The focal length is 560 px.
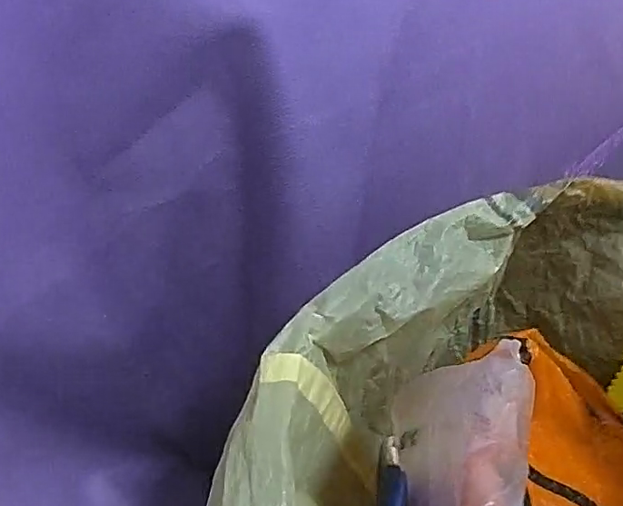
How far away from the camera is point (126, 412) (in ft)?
0.710

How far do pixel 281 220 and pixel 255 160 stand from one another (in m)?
0.023

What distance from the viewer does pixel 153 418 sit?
8.77 inches

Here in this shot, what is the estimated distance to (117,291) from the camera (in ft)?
0.634

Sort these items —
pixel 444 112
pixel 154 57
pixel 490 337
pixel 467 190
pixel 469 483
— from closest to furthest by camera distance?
pixel 469 483, pixel 154 57, pixel 490 337, pixel 444 112, pixel 467 190

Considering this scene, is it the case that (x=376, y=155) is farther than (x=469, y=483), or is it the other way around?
(x=376, y=155)

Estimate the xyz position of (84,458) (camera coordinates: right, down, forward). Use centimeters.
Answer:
(-9.9, 7.9, 21.0)

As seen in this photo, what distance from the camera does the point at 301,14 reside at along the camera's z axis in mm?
175

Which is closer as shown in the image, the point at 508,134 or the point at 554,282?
the point at 554,282

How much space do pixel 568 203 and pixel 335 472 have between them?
0.403ft

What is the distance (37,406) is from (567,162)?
349 mm

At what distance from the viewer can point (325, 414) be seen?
0.453ft

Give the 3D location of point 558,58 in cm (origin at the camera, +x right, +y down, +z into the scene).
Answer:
(13.9, -12.3, 30.0)

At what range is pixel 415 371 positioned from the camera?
0.542 feet

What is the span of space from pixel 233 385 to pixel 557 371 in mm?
128

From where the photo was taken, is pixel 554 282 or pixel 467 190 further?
pixel 467 190

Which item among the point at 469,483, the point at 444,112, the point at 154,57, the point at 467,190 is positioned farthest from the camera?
the point at 467,190

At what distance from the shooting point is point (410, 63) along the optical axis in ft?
0.673

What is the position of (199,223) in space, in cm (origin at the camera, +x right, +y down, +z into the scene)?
(-3.9, -1.1, 19.1)

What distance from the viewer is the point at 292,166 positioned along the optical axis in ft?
0.608

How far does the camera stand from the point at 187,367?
8.46 inches
